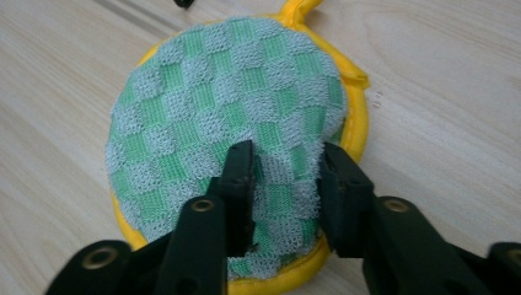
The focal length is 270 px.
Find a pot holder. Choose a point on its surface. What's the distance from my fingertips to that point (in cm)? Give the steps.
Where the fingertips would meet: at (281, 162), depth ≈ 11.2 cm
Pot holder: at (245, 79), depth ≈ 9.4 cm
Ahead = object depth - fingertip depth = 9.4 - 11.2 = -1.8 cm
Right of the fingertips ≈ -1.4 cm
Down from the fingertips ≈ -3.0 cm
Distance = √(ahead² + right² + down²) = √((-1.8)² + (-1.4)² + (-3.0)²) = 3.8 cm
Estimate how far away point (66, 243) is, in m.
0.14
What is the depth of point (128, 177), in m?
0.09
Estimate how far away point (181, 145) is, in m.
0.09
